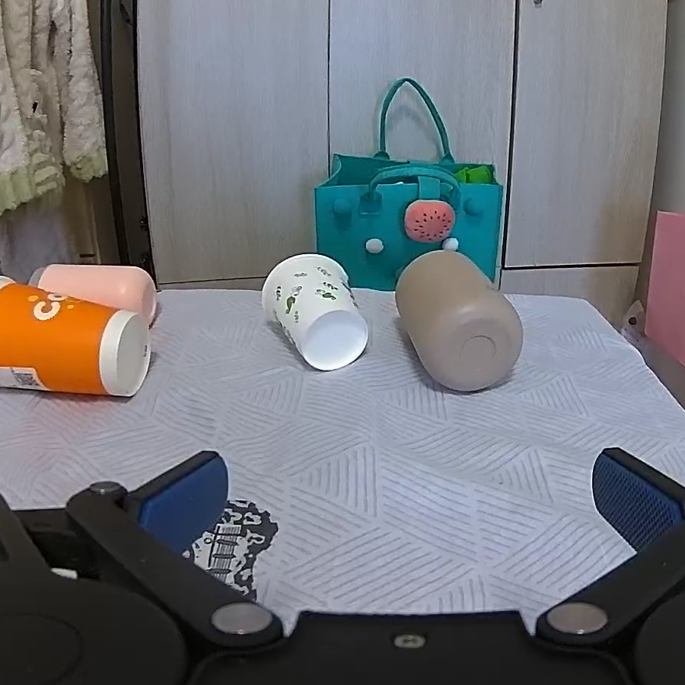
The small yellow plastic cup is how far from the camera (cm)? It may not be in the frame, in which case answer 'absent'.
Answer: absent
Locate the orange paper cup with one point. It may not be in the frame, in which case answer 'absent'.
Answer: column 51, row 346
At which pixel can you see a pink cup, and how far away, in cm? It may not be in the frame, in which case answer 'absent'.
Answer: column 100, row 285, 42.8 centimeters
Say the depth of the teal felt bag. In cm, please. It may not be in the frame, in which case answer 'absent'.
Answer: 84.9 centimeters
